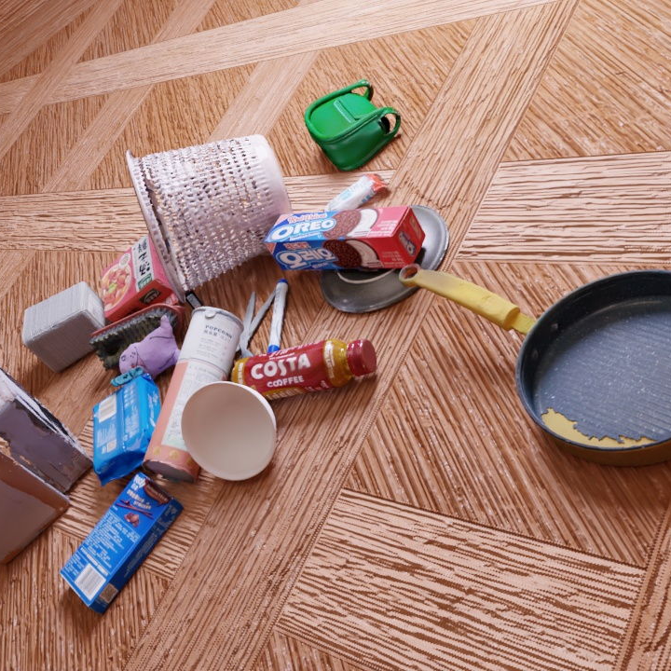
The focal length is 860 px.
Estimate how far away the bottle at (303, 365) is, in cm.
100.8
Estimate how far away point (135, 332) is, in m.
1.224
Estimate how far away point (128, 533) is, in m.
1.019
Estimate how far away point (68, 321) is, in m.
1.309
